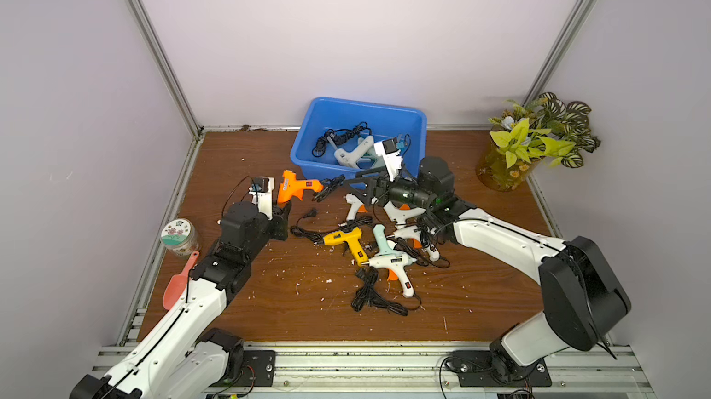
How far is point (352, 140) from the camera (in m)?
1.192
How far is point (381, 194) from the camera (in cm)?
70.9
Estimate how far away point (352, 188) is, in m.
0.740
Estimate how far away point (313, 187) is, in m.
0.775
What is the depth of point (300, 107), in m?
1.165
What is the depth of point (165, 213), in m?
1.084
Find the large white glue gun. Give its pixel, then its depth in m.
(351, 158), 1.110 m
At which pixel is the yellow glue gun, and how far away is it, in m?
(352, 236), 0.941 m
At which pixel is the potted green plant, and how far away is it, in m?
(530, 135), 0.952 m
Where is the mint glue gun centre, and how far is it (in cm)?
(384, 247), 91.3 cm
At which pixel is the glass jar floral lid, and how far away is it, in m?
(179, 235), 0.881 m
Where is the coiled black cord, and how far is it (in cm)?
(369, 275), 87.0 cm
